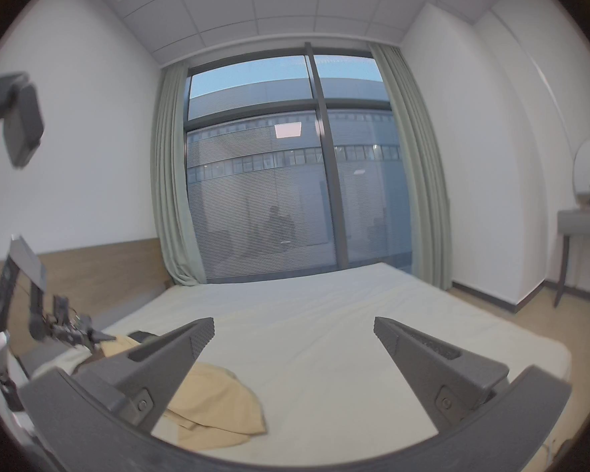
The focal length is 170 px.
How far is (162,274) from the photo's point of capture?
4.150 feet

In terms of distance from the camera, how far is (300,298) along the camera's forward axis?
962 millimetres

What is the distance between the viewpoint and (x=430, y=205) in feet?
4.222

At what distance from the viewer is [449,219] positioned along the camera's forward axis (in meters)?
1.280

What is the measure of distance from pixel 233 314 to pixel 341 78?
7.298 feet

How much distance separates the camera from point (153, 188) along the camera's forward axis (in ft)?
4.231

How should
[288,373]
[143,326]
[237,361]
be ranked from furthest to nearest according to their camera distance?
[143,326], [237,361], [288,373]

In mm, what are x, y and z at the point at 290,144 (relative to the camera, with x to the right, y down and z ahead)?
(-40, -849, 1510)

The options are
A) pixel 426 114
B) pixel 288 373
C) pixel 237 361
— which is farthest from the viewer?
pixel 426 114

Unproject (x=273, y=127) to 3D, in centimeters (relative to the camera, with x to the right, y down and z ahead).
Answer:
(-19.9, -102.8, 148.5)

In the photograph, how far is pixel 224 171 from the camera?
4.948ft

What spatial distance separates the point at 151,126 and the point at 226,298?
180.9cm

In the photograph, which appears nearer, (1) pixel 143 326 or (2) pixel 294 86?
(1) pixel 143 326

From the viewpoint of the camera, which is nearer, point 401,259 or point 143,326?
point 143,326

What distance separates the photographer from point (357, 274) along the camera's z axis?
1202mm

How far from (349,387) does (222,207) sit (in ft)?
5.201

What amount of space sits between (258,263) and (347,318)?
108.0 cm

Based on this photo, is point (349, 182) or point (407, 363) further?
point (349, 182)

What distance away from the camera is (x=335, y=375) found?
412 millimetres

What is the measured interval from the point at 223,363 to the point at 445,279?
1.851 meters

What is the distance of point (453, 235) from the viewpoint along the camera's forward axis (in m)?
1.274

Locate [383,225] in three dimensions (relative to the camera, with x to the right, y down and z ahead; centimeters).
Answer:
(81.3, -9.5, 149.6)

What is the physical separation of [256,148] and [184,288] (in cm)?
140.1
